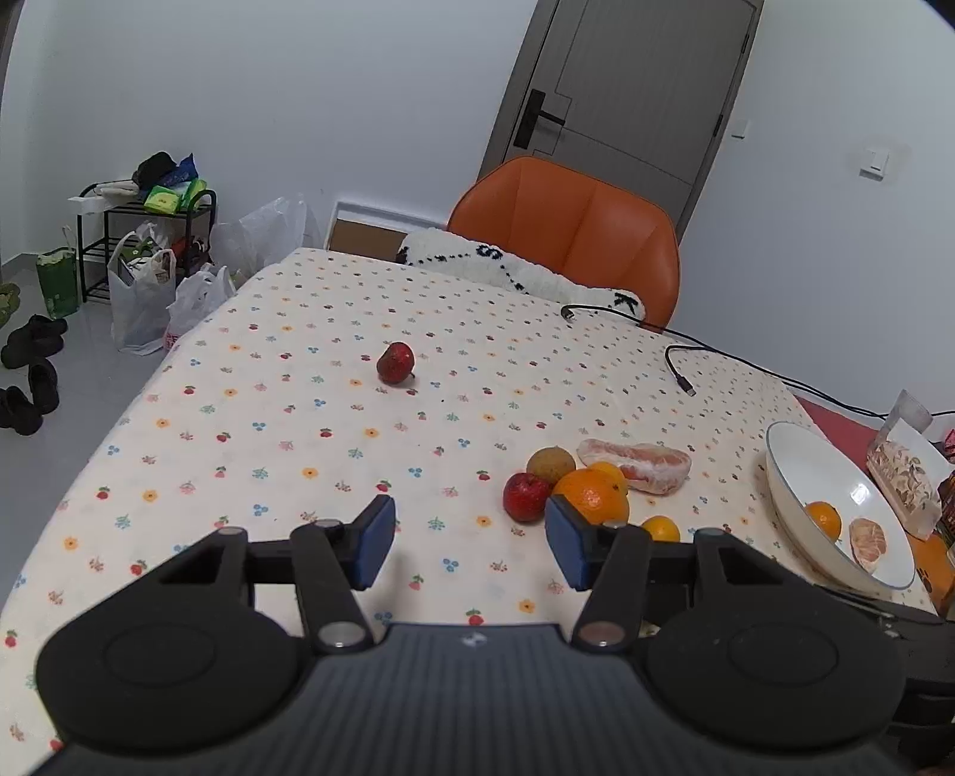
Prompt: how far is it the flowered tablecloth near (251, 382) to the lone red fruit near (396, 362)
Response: It comes to 9.1 cm.

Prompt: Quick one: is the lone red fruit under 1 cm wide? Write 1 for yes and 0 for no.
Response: 0

